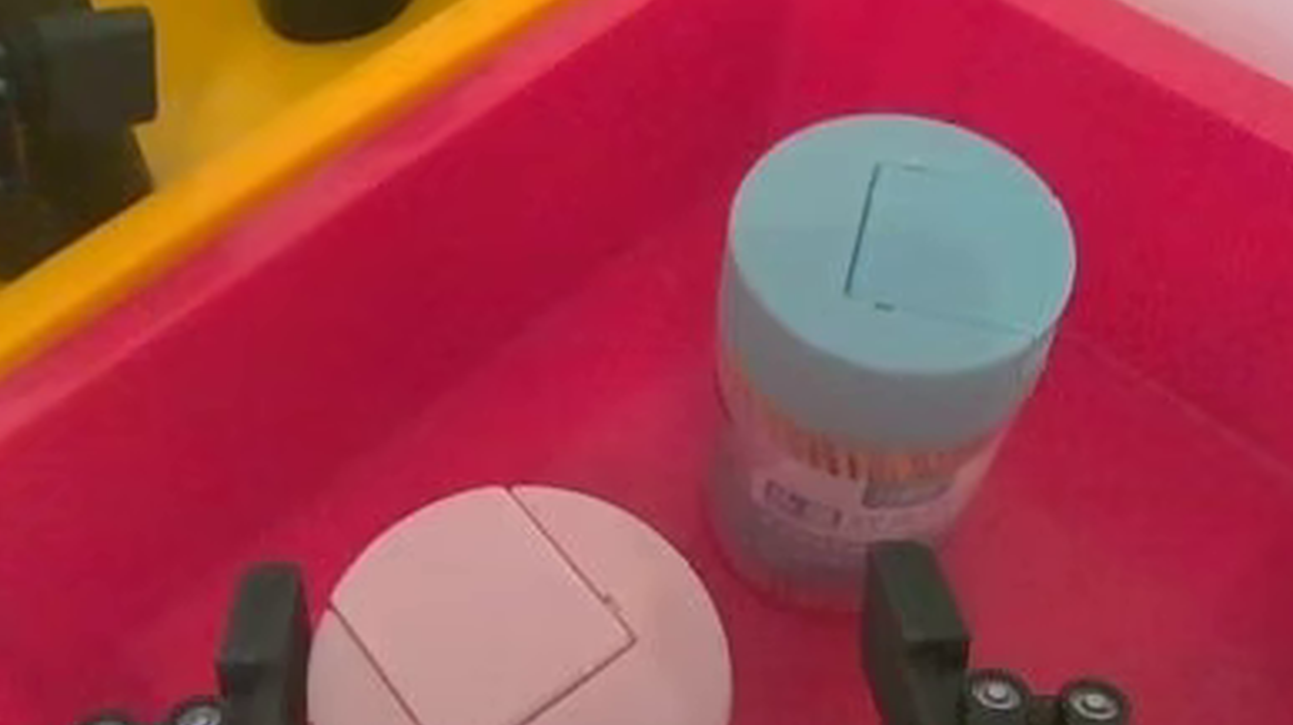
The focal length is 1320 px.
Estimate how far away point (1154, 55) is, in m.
0.227
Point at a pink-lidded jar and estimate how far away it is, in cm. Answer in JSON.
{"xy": [516, 683], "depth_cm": 14.7}
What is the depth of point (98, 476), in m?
0.206
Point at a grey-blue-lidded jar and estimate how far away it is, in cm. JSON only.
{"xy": [900, 265], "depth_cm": 18.0}
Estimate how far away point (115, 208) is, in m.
0.273
